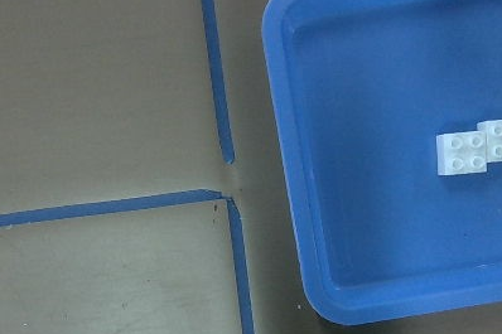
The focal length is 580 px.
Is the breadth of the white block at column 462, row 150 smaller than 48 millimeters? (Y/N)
Y

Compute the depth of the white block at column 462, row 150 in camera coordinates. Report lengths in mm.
about 452 millimeters

